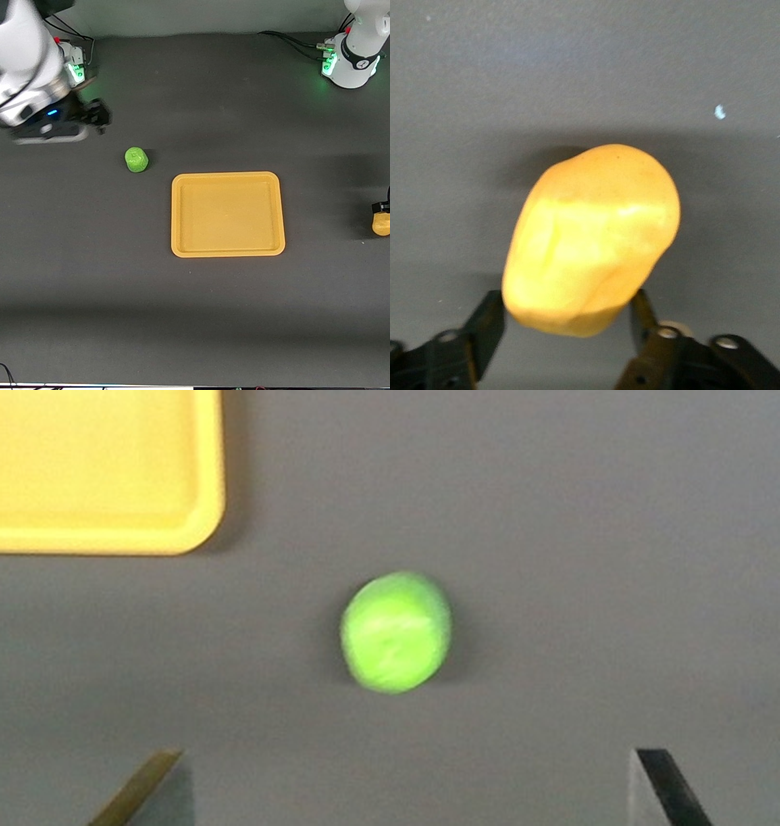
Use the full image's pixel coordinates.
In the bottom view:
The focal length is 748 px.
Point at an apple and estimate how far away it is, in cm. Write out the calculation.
Location: (397, 632)
Opposite edges: (395, 573), (395, 694)
Apparent size = 694 − 573 = 121 px
Real size ≈ 8.3 cm
Distance from the camera = focal length × real size / apparent size = 748 × 8.3 / 121 = 51.3 cm
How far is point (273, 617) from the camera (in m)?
0.548
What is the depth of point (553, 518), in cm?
53.7
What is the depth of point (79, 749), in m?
0.566
